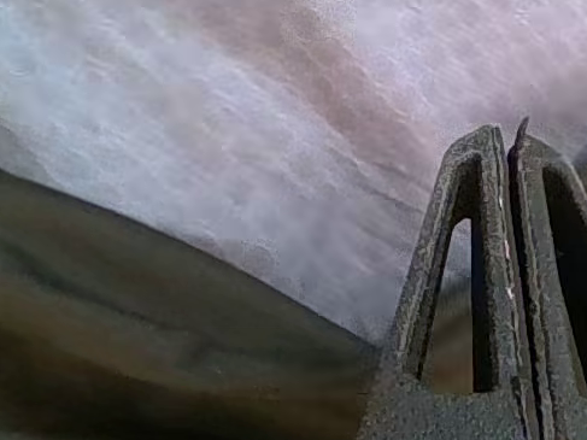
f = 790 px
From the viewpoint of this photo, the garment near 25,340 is 14.2 cm away.
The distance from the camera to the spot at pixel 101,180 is 15.6 cm.
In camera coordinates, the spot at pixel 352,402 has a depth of 14.8 cm.
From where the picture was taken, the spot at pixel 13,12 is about 15.3 cm away.
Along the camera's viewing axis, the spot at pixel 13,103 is 15.1 cm out.
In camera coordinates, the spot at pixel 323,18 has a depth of 16.5 cm.
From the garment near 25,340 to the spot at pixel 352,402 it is 5.7 cm.
